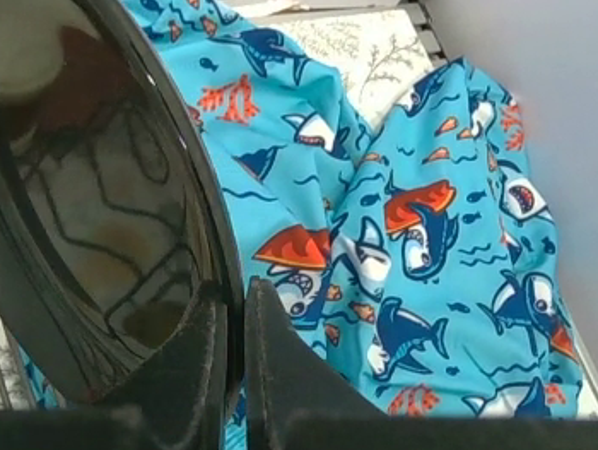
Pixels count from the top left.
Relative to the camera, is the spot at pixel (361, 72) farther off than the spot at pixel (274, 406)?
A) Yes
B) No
A
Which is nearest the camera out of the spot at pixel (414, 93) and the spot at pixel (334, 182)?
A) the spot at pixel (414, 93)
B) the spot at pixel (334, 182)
B
